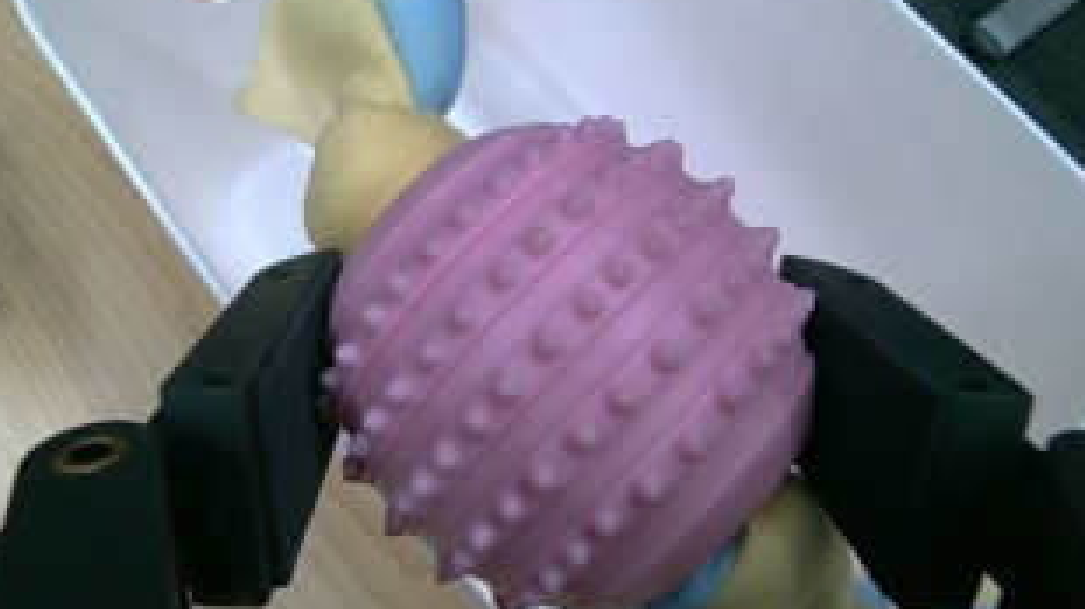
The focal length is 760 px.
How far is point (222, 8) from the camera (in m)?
0.26
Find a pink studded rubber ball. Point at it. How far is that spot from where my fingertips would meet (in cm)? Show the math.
Where the fingertips would meet: pixel (556, 327), depth ≈ 11.2 cm
Pink studded rubber ball: pixel (572, 372), depth ≈ 7.4 cm
Forward = object depth - fingertip depth = 7.4 - 11.2 = -3.8 cm
Right of the fingertips ≈ -0.1 cm
Down from the fingertips ≈ 0.2 cm
Total distance = sqrt(forward^2 + right^2 + down^2) = sqrt((-3.8)^2 + (-0.1)^2 + 0.2^2) = 3.8 cm
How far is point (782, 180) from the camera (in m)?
0.27
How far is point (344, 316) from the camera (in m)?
0.09
